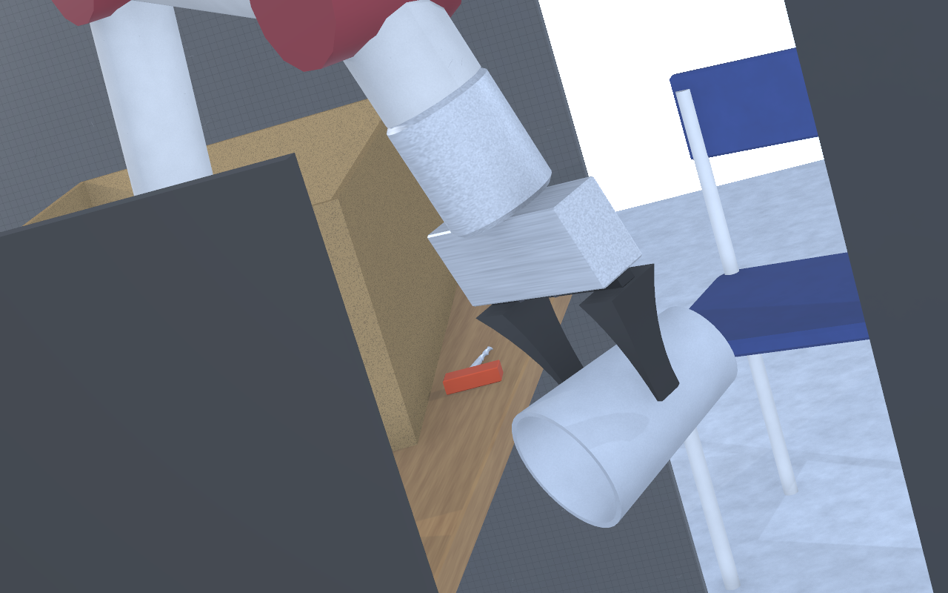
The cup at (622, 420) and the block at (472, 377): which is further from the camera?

block

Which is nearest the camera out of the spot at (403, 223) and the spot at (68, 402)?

spot at (68, 402)

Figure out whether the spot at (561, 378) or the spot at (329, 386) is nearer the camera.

spot at (561, 378)

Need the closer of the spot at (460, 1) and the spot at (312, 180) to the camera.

spot at (460, 1)

